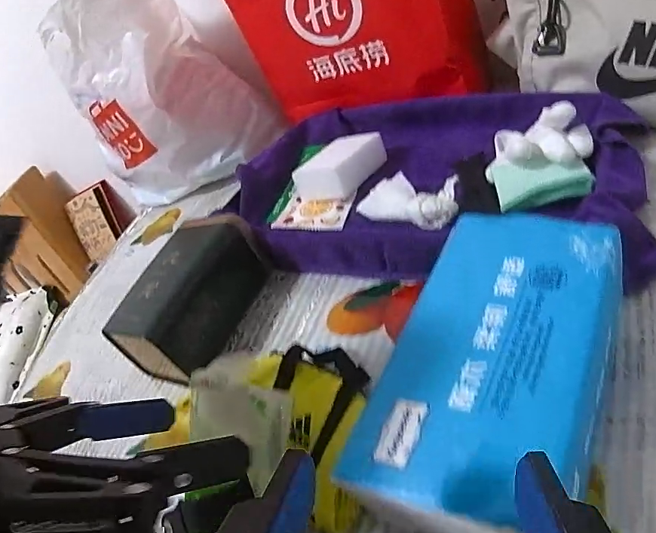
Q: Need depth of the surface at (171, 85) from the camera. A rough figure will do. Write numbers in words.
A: Four hundred eighty-nine millimetres
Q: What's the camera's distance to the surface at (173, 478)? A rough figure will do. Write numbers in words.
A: One hundred fifty-two millimetres
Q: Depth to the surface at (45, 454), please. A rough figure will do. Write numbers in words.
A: One hundred forty-six millimetres
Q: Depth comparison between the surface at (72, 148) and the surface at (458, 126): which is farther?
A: The surface at (72, 148)
